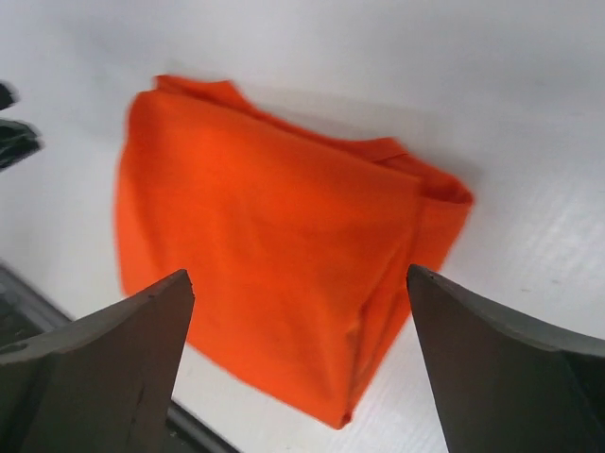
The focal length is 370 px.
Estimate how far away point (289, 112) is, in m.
0.26
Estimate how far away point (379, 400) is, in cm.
27.2
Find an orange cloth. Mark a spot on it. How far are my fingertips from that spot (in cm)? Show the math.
Where the fingertips would meet: pixel (300, 275), depth ≈ 14.9 cm
Orange cloth: pixel (297, 226), depth ≈ 24.1 cm
Forward = object depth - fingertip depth = 24.1 - 14.9 = 9.2 cm
Right of the fingertips ≈ -0.3 cm
Down from the fingertips ≈ -2.1 cm
Straight-line distance = √(forward² + right² + down²) = √(9.2² + (-0.3)² + (-2.1)²) = 9.4 cm
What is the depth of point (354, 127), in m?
0.24
